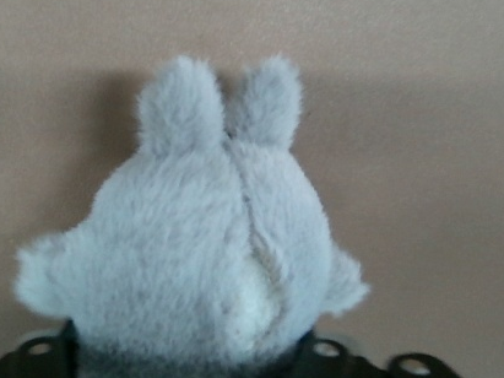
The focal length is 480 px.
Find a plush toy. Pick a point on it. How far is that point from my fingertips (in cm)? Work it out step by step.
Where the fingertips would meet: at (194, 323), depth ≈ 16.4 cm
Plush toy: at (194, 276), depth ≈ 11.5 cm
Ahead = object depth - fingertip depth = 11.5 - 16.4 = -4.9 cm
Right of the fingertips ≈ 0.3 cm
Down from the fingertips ≈ -3.0 cm
Total distance = √(ahead² + right² + down²) = √((-4.9)² + 0.3² + (-3.0)²) = 5.8 cm
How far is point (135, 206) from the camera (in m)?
0.12
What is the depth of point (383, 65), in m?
0.18
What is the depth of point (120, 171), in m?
0.13
